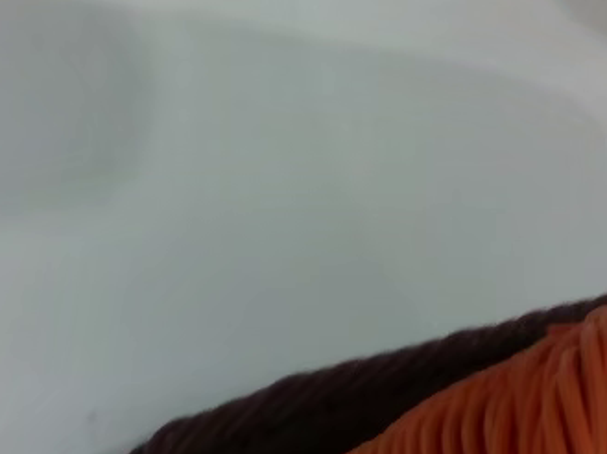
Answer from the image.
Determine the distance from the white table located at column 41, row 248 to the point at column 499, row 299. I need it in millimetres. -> The distance is about 199 millimetres.
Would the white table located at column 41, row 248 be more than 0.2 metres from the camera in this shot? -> Yep
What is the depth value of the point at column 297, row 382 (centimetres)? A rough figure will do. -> Looks like 32 centimetres.
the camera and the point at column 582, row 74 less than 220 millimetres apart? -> Nope
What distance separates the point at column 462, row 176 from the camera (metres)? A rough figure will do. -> About 0.46 metres from the camera.
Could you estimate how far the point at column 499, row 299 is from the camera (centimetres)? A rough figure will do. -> I'd estimate 47 centimetres.
